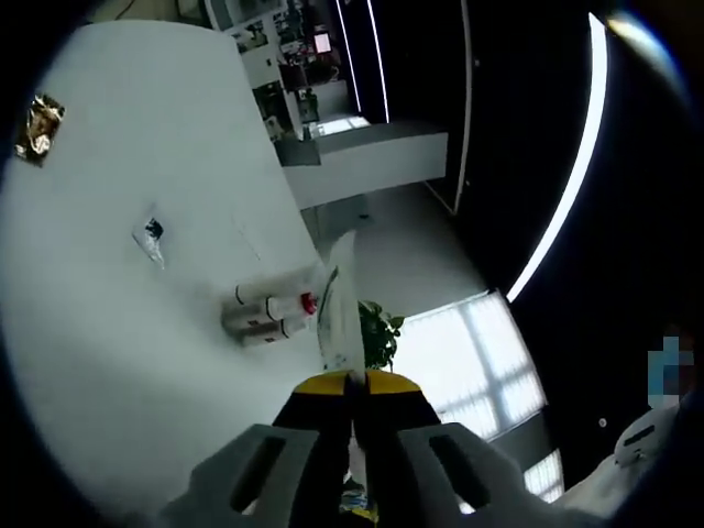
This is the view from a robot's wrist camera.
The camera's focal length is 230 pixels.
Query: Guess how far the spot at pixel 394,241 is from the lens.
Result: About 329 centimeters
Query: Say the depth of the spot at pixel 200,325.
Result: About 24 centimeters
Query: Let me know whether the spot at pixel 380,231 is farther from the camera than 200 centimeters.
Result: Yep
Query: i need the depth for the spot at pixel 306,112
Result: About 310 centimeters
Query: How far from the camera would you say the spot at pixel 517,405 is?
Result: About 177 centimeters
Query: The spot at pixel 160,267 — depth?
Result: About 19 centimeters
Query: So is the spot at pixel 304,292 further from the camera than 21 centimeters, would you say?
Result: Yep
Query: Checking: how far is the spot at pixel 200,325 from the spot at pixel 517,405?
Result: About 294 centimeters
